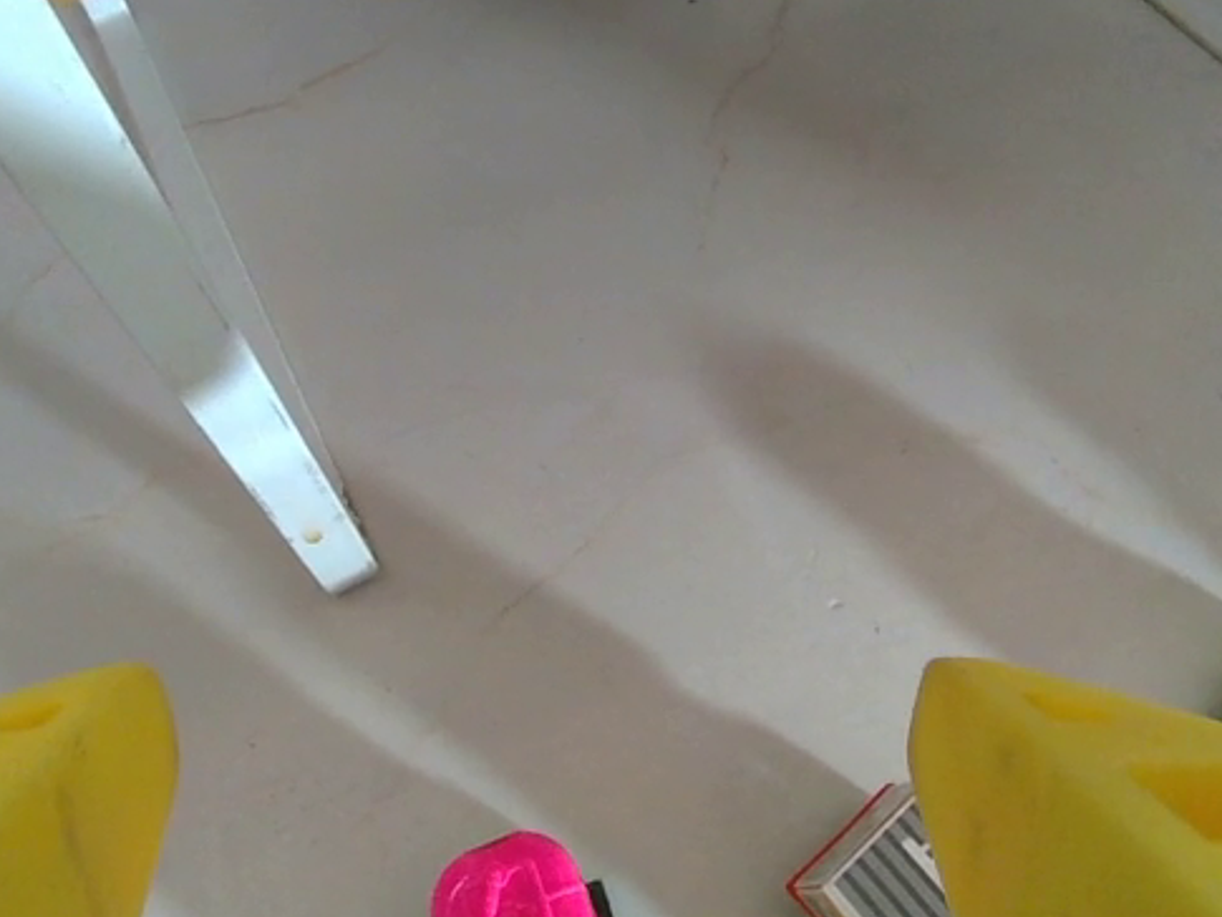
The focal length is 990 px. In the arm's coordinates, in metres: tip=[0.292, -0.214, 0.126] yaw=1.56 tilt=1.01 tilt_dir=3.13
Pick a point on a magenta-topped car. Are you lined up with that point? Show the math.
Magenta-topped car: pixel (517, 903)
Spot straight below the gripper: (546, 822)
Offset right in the picture ≈ -0.005 m
Offset up in the picture ≈ -0.012 m
Picture right, in the arm's axes = (cos(yaw), sin(yaw)) = (cos(1.56), sin(1.56)) = (0.011, 1.000)
Picture up, in the arm's axes = (-sin(yaw), cos(yaw)) = (-1.000, 0.011)
Move = offset right * picture right + offset up * picture up = -0.005 * (0.011, 1.000) + (-0.012) * (-1.000, 0.011) = (0.012, -0.005) m
New position = tip + move = (0.292, -0.214) + (0.012, -0.005) = (0.304, -0.219) m
Distance to move = sqrt(0.012^2 + (-0.005)^2) = 0.013 m
Lined up (within 0.02 m)? 0.013 < 0.02, so yes
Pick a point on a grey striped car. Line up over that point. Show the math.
Grey striped car: pixel (875, 890)
Spot straight below the gripper: (546, 822)
Offset right in the picture ≈ 0.050 m
Offset up in the picture ≈ -0.010 m
Picture right, in the arm's axes = (cos(yaw), sin(yaw)) = (cos(1.56), sin(1.56)) = (0.011, 1.000)
Picture up, in the arm's axes = (-sin(yaw), cos(yaw)) = (-1.000, 0.011)
Move = offset right * picture right + offset up * picture up = 0.050 * (0.011, 1.000) + (-0.010) * (-1.000, 0.011) = (0.011, 0.050) m
New position = tip + move = (0.292, -0.214) + (0.011, 0.050) = (0.303, -0.164) m
Distance to move = sqrt(0.011^2 + 0.050^2) = 0.051 m
Lined up before moving (within 0.02 m)? 0.051 >= 0.02, so no
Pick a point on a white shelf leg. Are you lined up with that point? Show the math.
White shelf leg: pixel (258, 421)
Spot straight below the gripper: (546, 822)
Offset right in the picture ≈ -0.042 m
Offset up in the picture ≈ 0.050 m
Picture right, in the arm's axes = (cos(yaw), sin(yaw)) = (cos(1.56), sin(1.56)) = (0.011, 1.000)
Picture up, in the arm's axes = (-sin(yaw), cos(yaw)) = (-1.000, 0.011)
Move = offset right * picture right + offset up * picture up = -0.042 * (0.011, 1.000) + 0.050 * (-1.000, 0.011) = (-0.050, -0.041) m
New position = tip + move = (0.292, -0.214) + (-0.050, -0.041) = (0.242, -0.255) m
Distance to move = sqrt((-0.050)^2 + (-0.041)^2) = 0.065 m
Lined up (within 0.02 m)? 0.065 >= 0.02, so no
